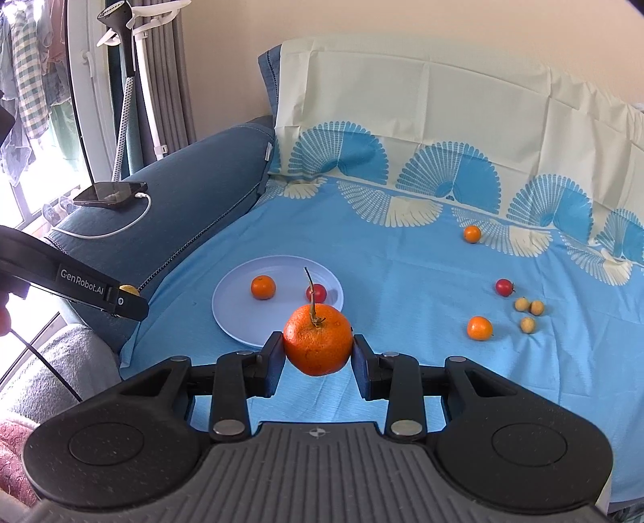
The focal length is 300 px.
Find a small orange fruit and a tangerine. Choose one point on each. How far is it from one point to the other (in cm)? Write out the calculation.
Small orange fruit: at (262, 287), depth ≈ 45.2 cm
Tangerine: at (479, 327), depth ≈ 38.7 cm
Difference across the image ≈ 32.2 cm
Depth difference = 45.2 - 38.7 = 6.5 cm
Distance = sqrt(difference across the image^2 + depth difference^2) = sqrt(32.2^2 + 6.5^2) = 32.8 cm
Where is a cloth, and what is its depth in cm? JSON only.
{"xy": [77, 353], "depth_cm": 28.6}
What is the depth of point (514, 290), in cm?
47.2
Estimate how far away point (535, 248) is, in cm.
55.5
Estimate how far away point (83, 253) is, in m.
0.335
